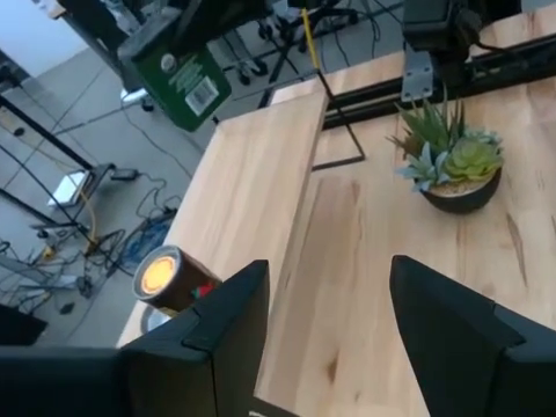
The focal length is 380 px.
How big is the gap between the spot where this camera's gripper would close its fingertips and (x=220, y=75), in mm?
268

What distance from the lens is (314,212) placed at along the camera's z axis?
0.600 m

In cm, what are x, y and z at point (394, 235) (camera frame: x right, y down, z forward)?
(15.8, 3.7, 49.8)

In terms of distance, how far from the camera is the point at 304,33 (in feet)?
9.009

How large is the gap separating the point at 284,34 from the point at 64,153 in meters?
1.874

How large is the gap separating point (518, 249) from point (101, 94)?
451.5 cm

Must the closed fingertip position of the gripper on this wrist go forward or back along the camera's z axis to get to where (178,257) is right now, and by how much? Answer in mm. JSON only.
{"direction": "forward", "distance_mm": 183}

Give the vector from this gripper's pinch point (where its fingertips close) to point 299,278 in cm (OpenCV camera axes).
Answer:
(1.5, 8.0, 42.9)

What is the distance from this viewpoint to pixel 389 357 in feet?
1.338

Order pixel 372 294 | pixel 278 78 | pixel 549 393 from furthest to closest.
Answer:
pixel 278 78 > pixel 372 294 > pixel 549 393

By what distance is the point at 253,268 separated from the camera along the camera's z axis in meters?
0.097

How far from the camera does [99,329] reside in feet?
6.376

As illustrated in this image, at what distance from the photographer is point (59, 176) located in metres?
3.053

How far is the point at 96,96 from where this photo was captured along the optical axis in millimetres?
4164

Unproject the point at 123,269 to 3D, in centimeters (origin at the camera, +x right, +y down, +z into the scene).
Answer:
(-86.1, 34.1, 213.8)

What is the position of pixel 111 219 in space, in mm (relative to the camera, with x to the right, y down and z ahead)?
(-1111, 75, 2576)

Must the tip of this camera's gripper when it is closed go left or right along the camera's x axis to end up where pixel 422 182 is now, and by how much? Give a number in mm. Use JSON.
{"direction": "right", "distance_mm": 151}

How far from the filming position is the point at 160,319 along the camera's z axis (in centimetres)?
40.7

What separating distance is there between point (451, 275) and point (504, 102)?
0.291m

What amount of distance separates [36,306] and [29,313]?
51 mm

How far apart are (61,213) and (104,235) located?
20.97 inches

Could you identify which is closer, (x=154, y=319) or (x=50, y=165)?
(x=154, y=319)

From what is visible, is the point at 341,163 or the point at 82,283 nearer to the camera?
the point at 341,163

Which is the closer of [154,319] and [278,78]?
[154,319]

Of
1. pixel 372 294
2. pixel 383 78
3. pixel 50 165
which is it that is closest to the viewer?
pixel 372 294

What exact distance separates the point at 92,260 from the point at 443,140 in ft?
7.888

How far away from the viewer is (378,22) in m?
2.352
